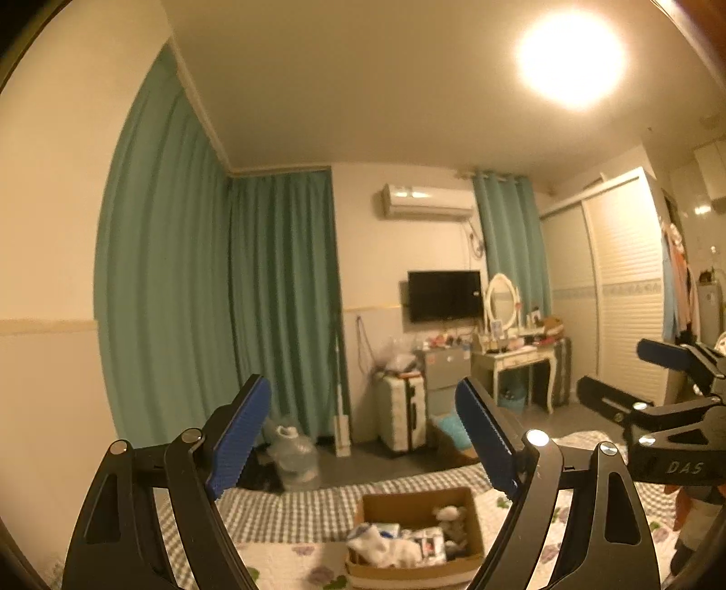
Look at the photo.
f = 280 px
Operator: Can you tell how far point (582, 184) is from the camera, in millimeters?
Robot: Depth: 2294 mm.
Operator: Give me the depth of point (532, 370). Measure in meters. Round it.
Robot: Depth: 2.34 m.
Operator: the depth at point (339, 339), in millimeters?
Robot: It's roughly 2267 mm from the lens.
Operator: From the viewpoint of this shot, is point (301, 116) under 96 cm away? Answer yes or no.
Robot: no
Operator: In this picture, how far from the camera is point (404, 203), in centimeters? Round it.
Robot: That's 222 cm.
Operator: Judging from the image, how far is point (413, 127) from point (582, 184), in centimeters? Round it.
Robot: It comes to 225 cm.
